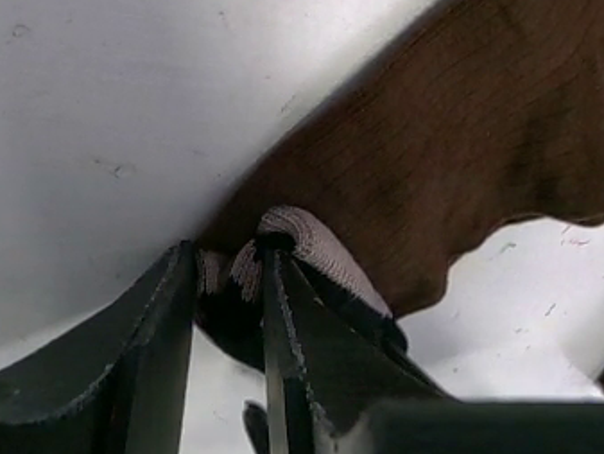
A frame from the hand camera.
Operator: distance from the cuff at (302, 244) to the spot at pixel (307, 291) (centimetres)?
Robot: ~4.0 centimetres
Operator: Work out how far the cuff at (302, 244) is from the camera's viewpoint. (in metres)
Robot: Roughly 0.154 metres from the viewpoint.
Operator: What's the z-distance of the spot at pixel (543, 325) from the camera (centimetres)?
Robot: 29.3 centimetres.
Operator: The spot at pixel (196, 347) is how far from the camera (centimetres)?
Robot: Somewhere near 17.7 centimetres.
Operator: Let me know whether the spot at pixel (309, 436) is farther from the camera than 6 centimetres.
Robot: no
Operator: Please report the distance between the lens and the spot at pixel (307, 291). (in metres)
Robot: It's about 0.115 metres away.
